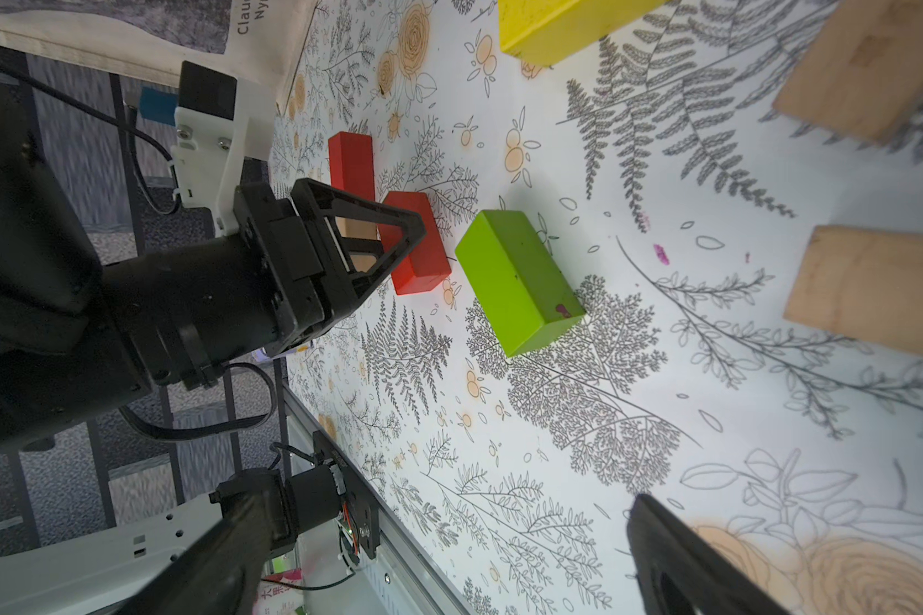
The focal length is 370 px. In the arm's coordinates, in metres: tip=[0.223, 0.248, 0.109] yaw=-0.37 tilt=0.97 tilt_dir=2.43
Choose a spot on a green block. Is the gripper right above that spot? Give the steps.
Green block: pixel (531, 307)
Spot straight below the gripper: (645, 408)
Error right in the picture ≈ -0.036 m
Error up in the picture ≈ 0.037 m
Picture right, in the arm's axes = (cos(yaw), sin(yaw)) = (cos(-0.37), sin(-0.37)) = (0.932, -0.362)
Picture up, in the arm's axes = (-sin(yaw), cos(yaw)) = (0.362, 0.932)
Move = error right × picture right + error up × picture up = -0.036 × (0.932, -0.362) + 0.037 × (0.362, 0.932) = (-0.020, 0.048) m
New position = tip + move = (0.223, 0.248) + (-0.020, 0.048) = (0.203, 0.296) m
Length of the move = √((-0.020)² + 0.048²) = 0.052 m
Lined up (within 0.02 m)? 0.052 ≥ 0.02, so no
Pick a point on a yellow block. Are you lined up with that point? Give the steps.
Yellow block: pixel (560, 8)
Spot straight below the gripper: (645, 408)
Error right in the picture ≈ -0.029 m
Error up in the picture ≈ 0.140 m
Picture right, in the arm's axes = (cos(yaw), sin(yaw)) = (cos(-0.37), sin(-0.37)) = (0.932, -0.362)
Picture up, in the arm's axes = (-sin(yaw), cos(yaw)) = (0.362, 0.932)
Move = error right × picture right + error up × picture up = -0.029 × (0.932, -0.362) + 0.140 × (0.362, 0.932) = (0.024, 0.141) m
New position = tip + move = (0.223, 0.248) + (0.024, 0.141) = (0.247, 0.389) m
Length of the move = √(0.024² + 0.141²) = 0.143 m
Lined up (within 0.02 m)? 0.143 ≥ 0.02, so no
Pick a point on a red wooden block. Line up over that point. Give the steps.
Red wooden block: pixel (347, 146)
Spot straight below the gripper: (645, 408)
Error right in the picture ≈ -0.240 m
Error up in the picture ≈ 0.130 m
Picture right, in the arm's axes = (cos(yaw), sin(yaw)) = (cos(-0.37), sin(-0.37)) = (0.932, -0.362)
Picture up, in the arm's axes = (-sin(yaw), cos(yaw)) = (0.362, 0.932)
Move = error right × picture right + error up × picture up = -0.240 × (0.932, -0.362) + 0.130 × (0.362, 0.932) = (-0.177, 0.208) m
New position = tip + move = (0.223, 0.248) + (-0.177, 0.208) = (0.046, 0.456) m
Length of the move = √((-0.177)² + 0.208²) = 0.273 m
Lined up before the move (within 0.02 m)? 0.273 ≥ 0.02, so no
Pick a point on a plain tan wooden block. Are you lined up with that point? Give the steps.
Plain tan wooden block: pixel (881, 286)
Spot straight below the gripper: (645, 408)
Error right in the picture ≈ 0.057 m
Error up in the picture ≈ 0.054 m
Picture right, in the arm's axes = (cos(yaw), sin(yaw)) = (cos(-0.37), sin(-0.37)) = (0.932, -0.362)
Picture up, in the arm's axes = (-sin(yaw), cos(yaw)) = (0.362, 0.932)
Move = error right × picture right + error up × picture up = 0.057 × (0.932, -0.362) + 0.054 × (0.362, 0.932) = (0.073, 0.030) m
New position = tip + move = (0.223, 0.248) + (0.073, 0.030) = (0.296, 0.278) m
Length of the move = √(0.073² + 0.030²) = 0.079 m
Lined up (within 0.02 m)? 0.079 ≥ 0.02, so no
